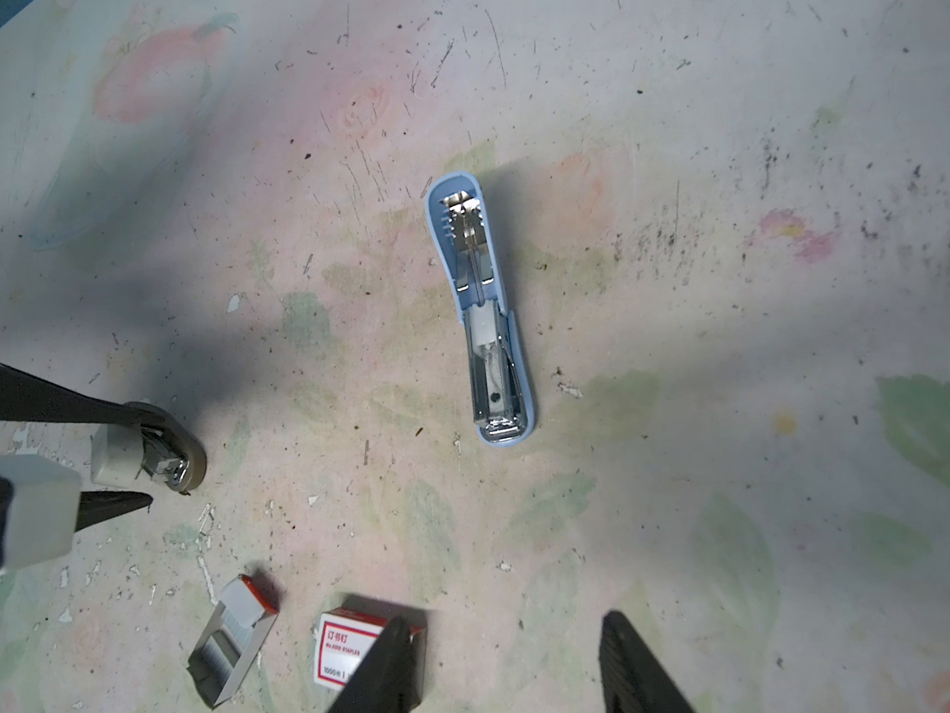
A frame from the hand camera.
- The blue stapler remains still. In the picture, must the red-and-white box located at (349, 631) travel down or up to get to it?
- up
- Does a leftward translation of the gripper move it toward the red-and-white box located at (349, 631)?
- yes
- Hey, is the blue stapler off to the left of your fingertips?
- yes
